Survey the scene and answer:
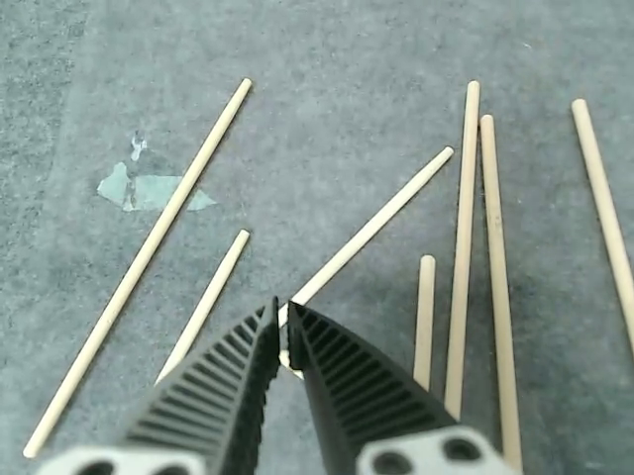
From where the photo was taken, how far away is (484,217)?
18.8cm

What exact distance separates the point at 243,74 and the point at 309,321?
0.492ft

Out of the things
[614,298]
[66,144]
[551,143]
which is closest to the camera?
[614,298]

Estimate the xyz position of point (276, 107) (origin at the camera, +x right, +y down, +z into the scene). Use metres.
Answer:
(-0.018, -0.063, 0.216)

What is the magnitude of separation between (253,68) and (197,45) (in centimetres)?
3.5

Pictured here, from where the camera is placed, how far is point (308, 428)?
17.2 cm

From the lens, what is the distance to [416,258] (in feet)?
0.610

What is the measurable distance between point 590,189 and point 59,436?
241 mm

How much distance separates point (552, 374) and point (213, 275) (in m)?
0.140

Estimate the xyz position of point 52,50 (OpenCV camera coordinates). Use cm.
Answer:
(-14.3, -10.3, 24.5)

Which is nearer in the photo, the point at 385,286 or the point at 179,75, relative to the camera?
the point at 385,286

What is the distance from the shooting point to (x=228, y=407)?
87mm

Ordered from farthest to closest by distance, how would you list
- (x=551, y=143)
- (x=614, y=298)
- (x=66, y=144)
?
(x=66, y=144), (x=551, y=143), (x=614, y=298)

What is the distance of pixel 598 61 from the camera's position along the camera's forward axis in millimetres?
202

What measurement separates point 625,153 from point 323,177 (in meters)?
0.127

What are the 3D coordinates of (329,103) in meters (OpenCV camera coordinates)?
(0.007, -0.064, 0.213)

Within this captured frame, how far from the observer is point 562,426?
0.162 metres

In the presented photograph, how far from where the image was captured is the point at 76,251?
20.7 cm

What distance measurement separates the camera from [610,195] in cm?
18.3

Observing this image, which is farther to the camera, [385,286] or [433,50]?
[433,50]

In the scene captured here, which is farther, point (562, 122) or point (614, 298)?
point (562, 122)

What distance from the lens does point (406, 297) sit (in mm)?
182

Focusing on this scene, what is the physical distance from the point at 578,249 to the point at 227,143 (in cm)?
15.9
